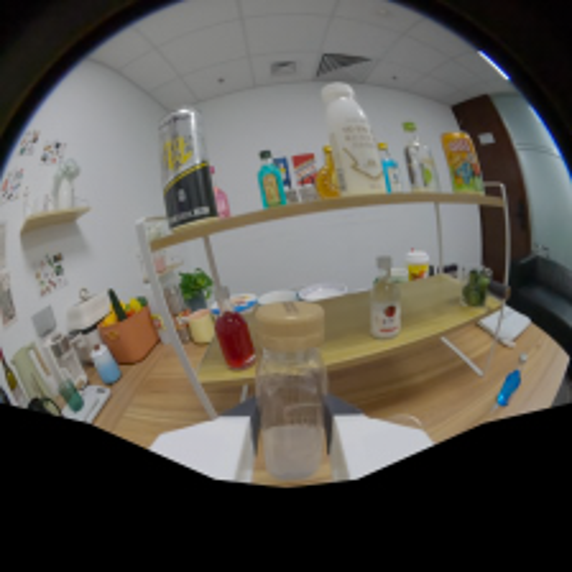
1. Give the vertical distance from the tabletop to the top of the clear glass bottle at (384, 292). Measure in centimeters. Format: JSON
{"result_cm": 24.8}
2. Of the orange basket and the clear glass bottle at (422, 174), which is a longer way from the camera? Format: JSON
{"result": "orange basket"}
